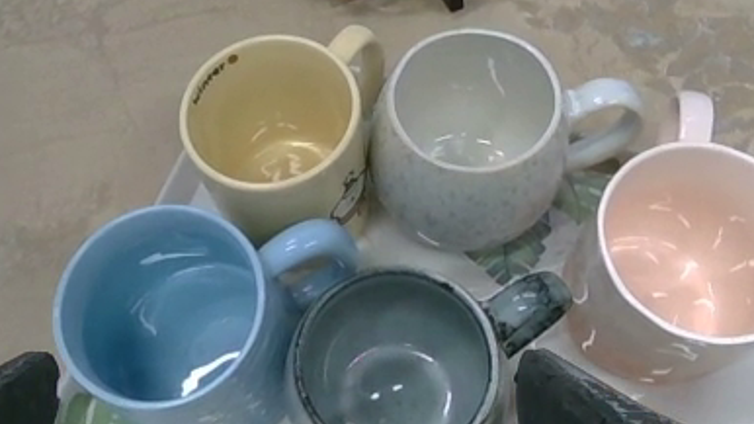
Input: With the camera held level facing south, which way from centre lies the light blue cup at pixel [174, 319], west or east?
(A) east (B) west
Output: (A) east
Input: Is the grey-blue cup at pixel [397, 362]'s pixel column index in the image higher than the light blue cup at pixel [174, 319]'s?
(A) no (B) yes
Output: (B) yes
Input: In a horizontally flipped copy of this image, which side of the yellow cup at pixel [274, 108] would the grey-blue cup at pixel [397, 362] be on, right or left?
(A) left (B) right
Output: (A) left
